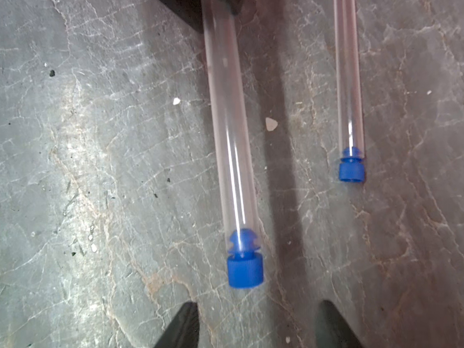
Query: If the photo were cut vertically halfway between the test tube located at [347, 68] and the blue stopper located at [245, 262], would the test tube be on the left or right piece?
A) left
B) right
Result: B
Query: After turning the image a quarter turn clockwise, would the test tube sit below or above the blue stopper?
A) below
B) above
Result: A
